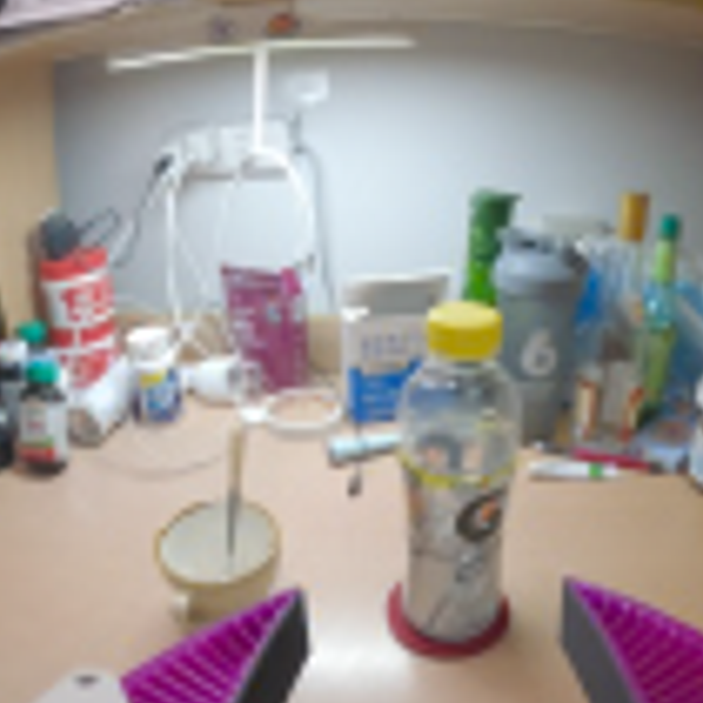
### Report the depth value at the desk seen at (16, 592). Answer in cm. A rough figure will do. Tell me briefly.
Looking through the camera, the desk seen at (16, 592) is about 42 cm away.

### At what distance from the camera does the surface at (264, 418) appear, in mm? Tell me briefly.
The z-distance from the camera to the surface at (264, 418) is 689 mm.

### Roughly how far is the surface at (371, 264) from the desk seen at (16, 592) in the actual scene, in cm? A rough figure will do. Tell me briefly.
The estimated distance from the desk seen at (16, 592) to the surface at (371, 264) is 66 cm.

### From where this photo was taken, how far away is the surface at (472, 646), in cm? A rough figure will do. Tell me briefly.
From where the picture was taken, the surface at (472, 646) is about 38 cm away.

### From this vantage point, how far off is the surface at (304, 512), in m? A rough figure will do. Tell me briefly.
From the lens, the surface at (304, 512) is about 0.54 m away.

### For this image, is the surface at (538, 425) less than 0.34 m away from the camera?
No

